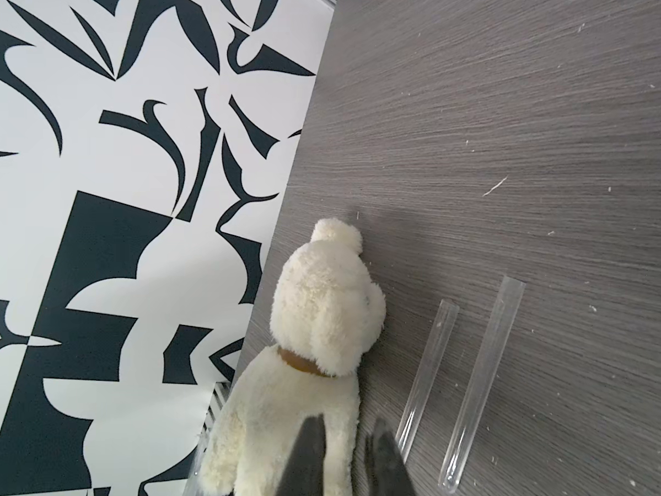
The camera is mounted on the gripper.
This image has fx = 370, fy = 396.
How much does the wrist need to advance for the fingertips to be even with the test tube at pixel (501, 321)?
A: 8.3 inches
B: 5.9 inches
B
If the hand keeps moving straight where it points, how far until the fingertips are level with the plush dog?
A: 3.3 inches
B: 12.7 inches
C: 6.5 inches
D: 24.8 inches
C
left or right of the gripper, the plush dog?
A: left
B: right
A
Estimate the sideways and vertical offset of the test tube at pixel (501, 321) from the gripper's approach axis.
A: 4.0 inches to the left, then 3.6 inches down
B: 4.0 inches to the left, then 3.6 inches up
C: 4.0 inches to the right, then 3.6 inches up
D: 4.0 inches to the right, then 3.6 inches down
D
